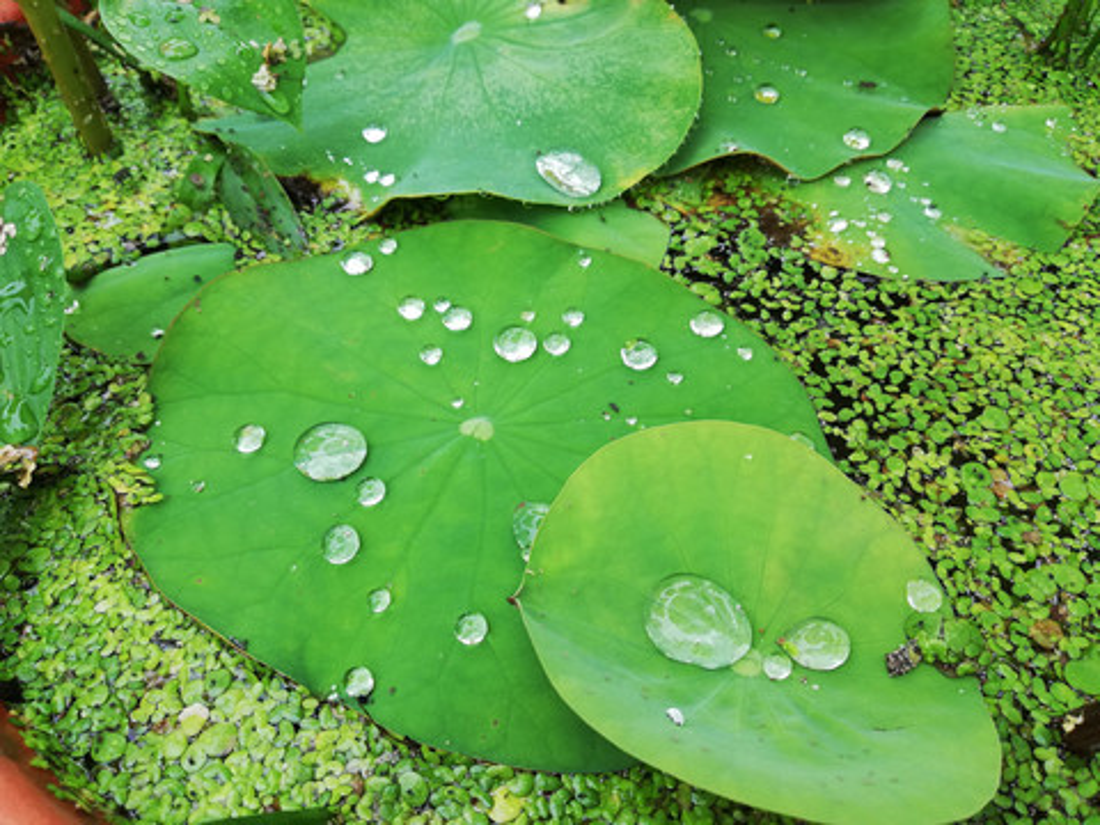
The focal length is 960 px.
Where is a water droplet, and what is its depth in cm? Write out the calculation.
Location: (697, 622)
Endpoints: (654, 599), (748, 649)
Size in the image = sqrt((748 - 654)**2 + (649 - 599)**2) = 106 px
Physical size ~ 2.2 cm
Distance = focal length * physical size / size in the image = 960 * 2.2 / 106 = 19.9 cm
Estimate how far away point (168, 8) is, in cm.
23.1
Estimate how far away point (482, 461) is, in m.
0.23
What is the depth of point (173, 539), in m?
0.22
